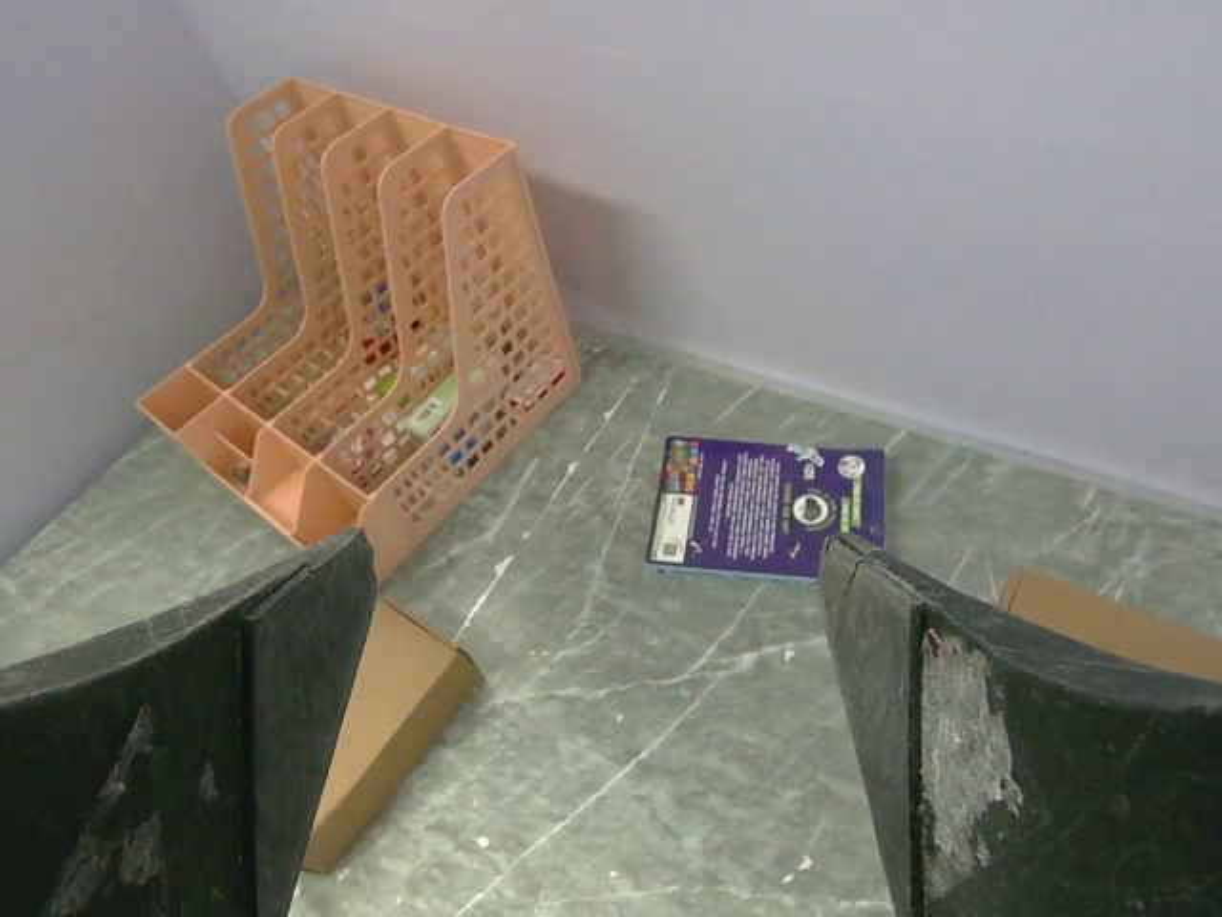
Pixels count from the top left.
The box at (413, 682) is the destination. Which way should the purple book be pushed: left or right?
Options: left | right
left
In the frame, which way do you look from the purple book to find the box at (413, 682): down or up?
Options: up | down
down
